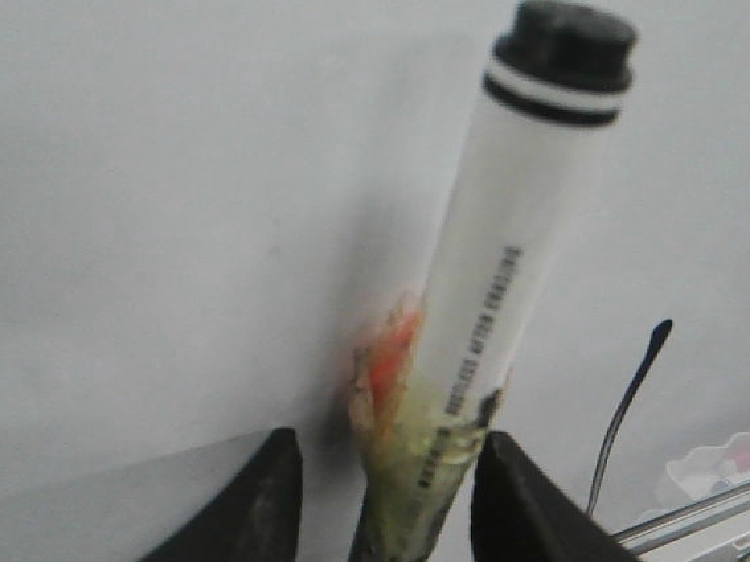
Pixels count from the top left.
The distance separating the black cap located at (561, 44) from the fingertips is 79 mm.
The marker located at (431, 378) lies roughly 32 mm from the fingertips.
